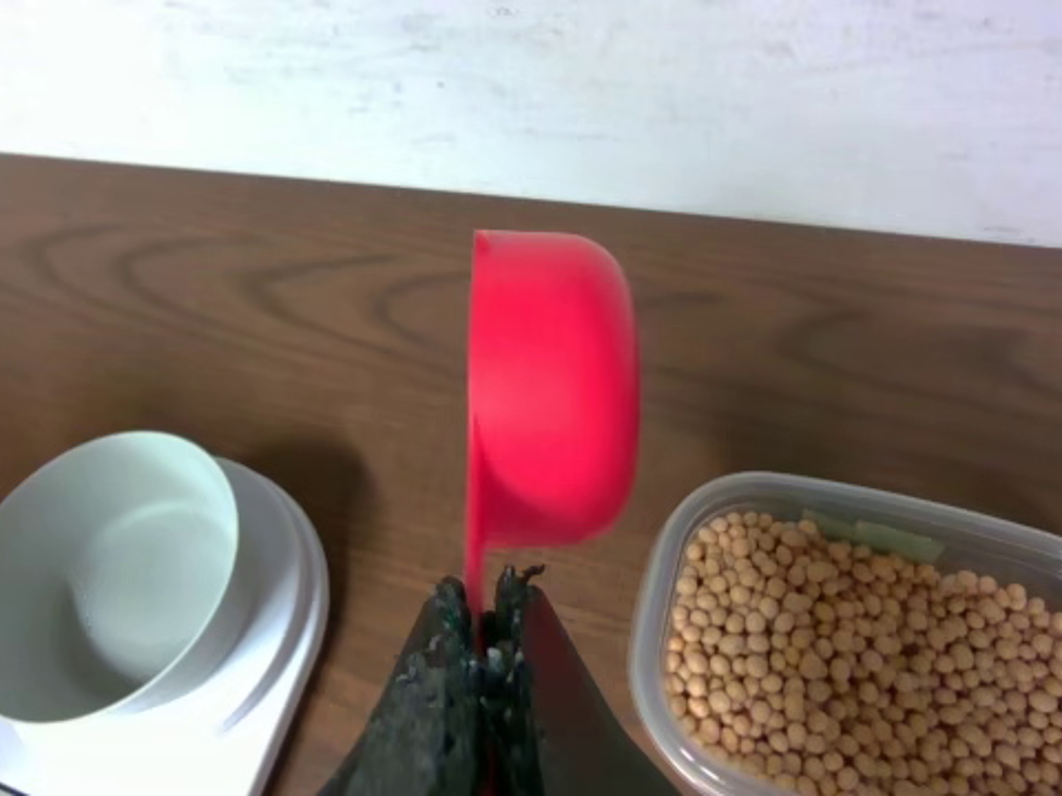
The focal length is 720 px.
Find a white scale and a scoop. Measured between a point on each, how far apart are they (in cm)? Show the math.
White scale: pixel (193, 748), depth ~ 29.5 cm
Scoop: pixel (552, 341), depth ~ 9.7 cm
Gap in the image plane ~ 19.7 cm
Depth gap = 29.5 - 9.7 = 19.8 cm
Straight-line distance = sqrt(gap in the image plane**2 + depth gap**2) = sqrt(19.7**2 + 19.8**2) = 27.9 cm
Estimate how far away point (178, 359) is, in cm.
45.3
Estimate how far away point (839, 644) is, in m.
0.246
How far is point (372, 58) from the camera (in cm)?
43.3
